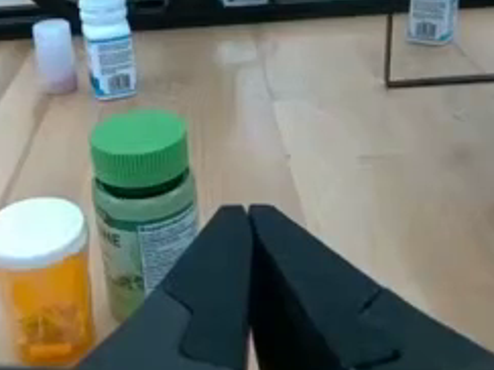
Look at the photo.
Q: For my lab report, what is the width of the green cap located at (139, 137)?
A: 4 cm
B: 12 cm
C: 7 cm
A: A: 4 cm
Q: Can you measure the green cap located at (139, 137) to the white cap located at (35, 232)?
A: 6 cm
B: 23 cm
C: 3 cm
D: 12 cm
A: A: 6 cm
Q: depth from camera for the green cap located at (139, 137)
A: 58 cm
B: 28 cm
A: B: 28 cm
